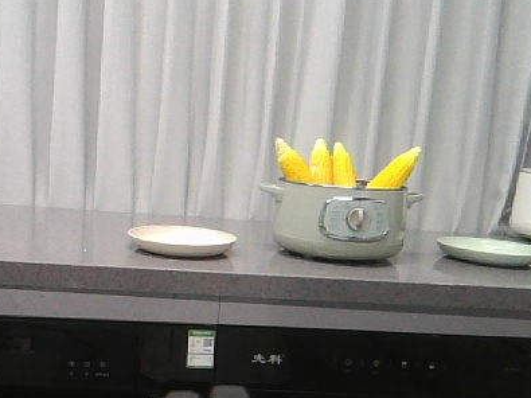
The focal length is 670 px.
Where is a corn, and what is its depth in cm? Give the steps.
Position in the image: (291, 160)
Opposite edges: (282, 139), (300, 181)
Size in pixels = √((300 − 282)² + (181 − 139)²) = 46 px
Real size ≈ 8.3 cm
Distance from the camera = focal length × real size ÷ size in pixels = 670 × 8.3 ÷ 46 = 120.9 cm
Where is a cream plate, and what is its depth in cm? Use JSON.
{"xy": [161, 240], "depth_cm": 120.4}
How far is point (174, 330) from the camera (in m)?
1.047
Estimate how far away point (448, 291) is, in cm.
105.5
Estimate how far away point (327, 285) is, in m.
1.039
